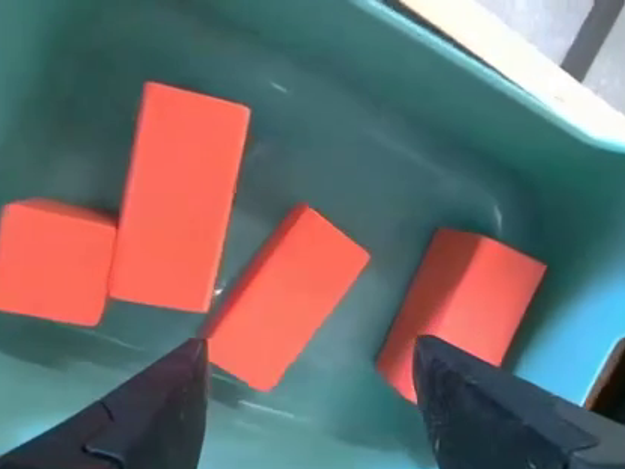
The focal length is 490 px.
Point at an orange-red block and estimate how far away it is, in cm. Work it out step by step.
Pixel: (476, 281)
Opposite edges: (407, 298), (508, 346)
Span in pixels = sqrt((508 - 407)**2 + (346 - 298)**2) = 112 px
Physical span ~ 3.8 cm
Distance = focal length * physical span / span in pixels = 490 * 3.8 / 112 = 16.6 cm
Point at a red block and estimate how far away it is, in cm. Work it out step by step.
Pixel: (192, 125)
Opposite edges: (157, 305), (199, 95)
Span in pixels = sqrt((199 - 157)**2 + (305 - 95)**2) = 214 px
Physical span ~ 6.0 cm
Distance = focal length * physical span / span in pixels = 490 * 6.0 / 214 = 13.7 cm
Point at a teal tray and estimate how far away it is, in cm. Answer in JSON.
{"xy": [399, 141], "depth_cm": 17.9}
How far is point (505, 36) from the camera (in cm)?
18.3
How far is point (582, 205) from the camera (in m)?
0.168
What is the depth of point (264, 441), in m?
0.203
